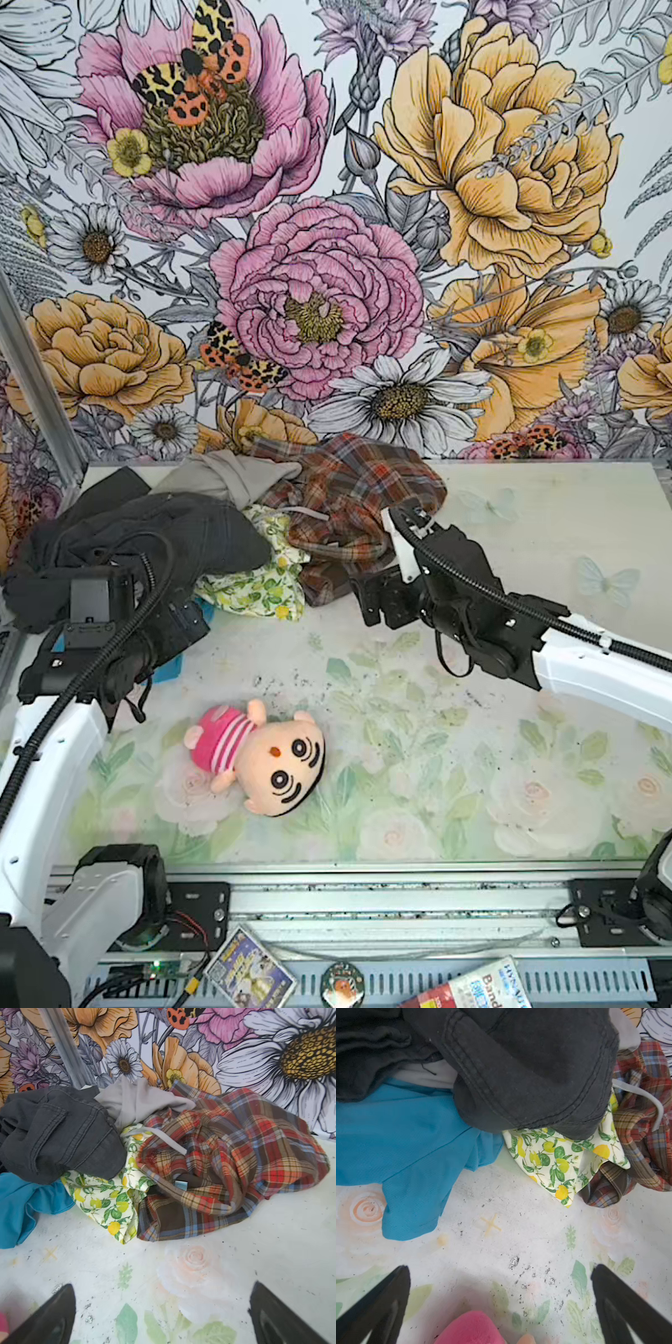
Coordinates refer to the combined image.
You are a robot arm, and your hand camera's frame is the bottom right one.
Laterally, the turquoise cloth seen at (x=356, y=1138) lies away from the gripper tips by 0.119 metres to the left.
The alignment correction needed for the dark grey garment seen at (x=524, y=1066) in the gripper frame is 0.019 metres to the right and 0.089 metres up.
